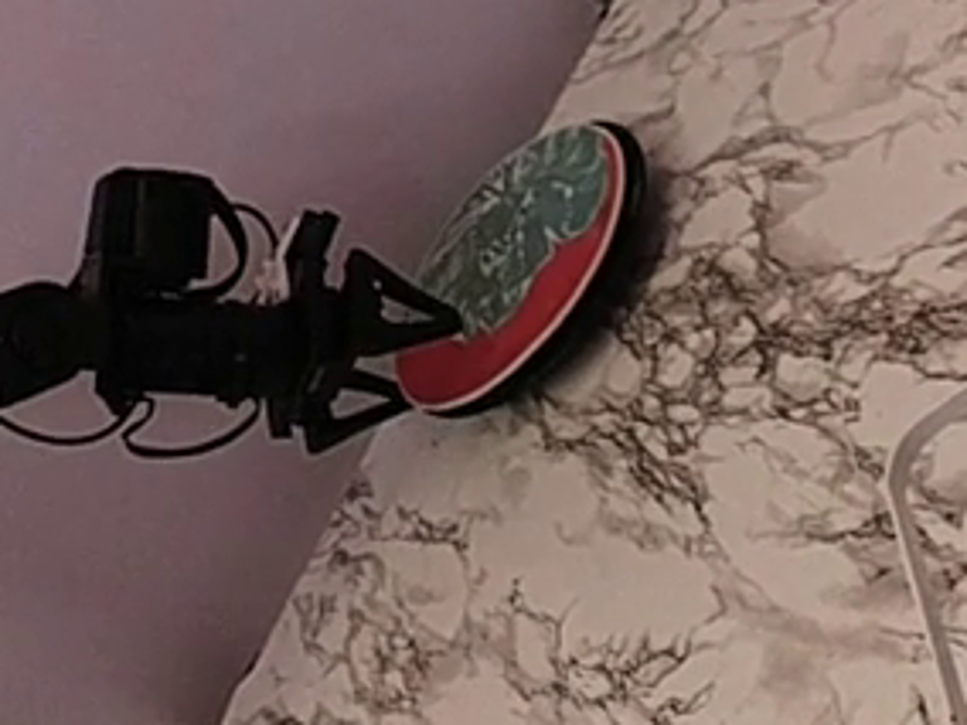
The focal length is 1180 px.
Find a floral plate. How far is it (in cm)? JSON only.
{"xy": [529, 267], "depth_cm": 77.9}
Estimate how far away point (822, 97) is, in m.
0.66
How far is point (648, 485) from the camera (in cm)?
58.7
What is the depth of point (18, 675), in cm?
74.3
